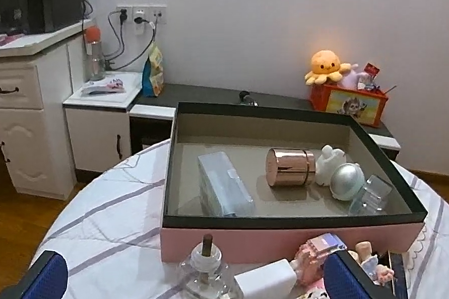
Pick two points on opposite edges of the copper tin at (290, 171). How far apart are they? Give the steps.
Actual span: about 4.5 cm
Endpoints: (290, 149), (290, 187)
Span in pixels = 187 - 149 = 38 px
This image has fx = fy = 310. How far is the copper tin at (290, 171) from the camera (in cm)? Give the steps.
Depth = focal length * actual span / span in pixels = 310 * 4.5 / 38 = 36.7 cm
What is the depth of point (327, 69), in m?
1.20
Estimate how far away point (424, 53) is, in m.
1.20
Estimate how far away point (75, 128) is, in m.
1.29
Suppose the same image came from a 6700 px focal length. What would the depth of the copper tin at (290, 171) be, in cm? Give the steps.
Depth = focal length * actual span / span in pixels = 6700 * 4.5 / 38 = 793.4 cm
